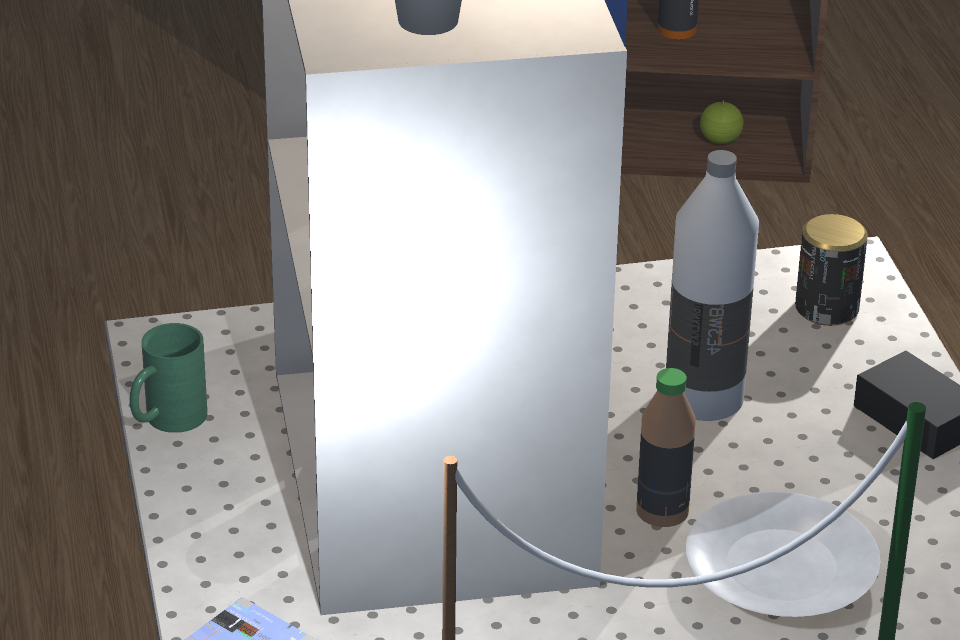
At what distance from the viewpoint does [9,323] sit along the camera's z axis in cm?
433.8

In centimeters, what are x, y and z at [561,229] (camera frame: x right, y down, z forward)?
(7.5, -8.3, 248.1)

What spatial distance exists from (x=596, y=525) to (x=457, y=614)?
0.165m

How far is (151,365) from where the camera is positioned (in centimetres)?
289.5

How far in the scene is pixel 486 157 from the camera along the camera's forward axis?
2.423 meters

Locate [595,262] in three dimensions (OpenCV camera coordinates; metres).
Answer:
(0.107, -0.053, 2.509)

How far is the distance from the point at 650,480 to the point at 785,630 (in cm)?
21.6

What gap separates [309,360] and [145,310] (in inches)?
55.35

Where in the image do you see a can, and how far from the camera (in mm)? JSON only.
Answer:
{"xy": [831, 269], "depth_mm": 3070}

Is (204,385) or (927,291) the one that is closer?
(204,385)

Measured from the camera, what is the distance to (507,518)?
266.8cm

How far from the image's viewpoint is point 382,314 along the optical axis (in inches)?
98.49

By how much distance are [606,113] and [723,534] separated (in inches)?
22.46

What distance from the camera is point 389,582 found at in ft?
8.824

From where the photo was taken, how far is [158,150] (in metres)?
4.774

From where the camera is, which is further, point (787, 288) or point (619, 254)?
point (619, 254)

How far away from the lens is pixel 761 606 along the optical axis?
2.696 metres

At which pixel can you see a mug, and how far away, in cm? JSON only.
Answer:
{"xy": [172, 379], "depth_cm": 289.7}

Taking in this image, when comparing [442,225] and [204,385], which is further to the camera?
[204,385]
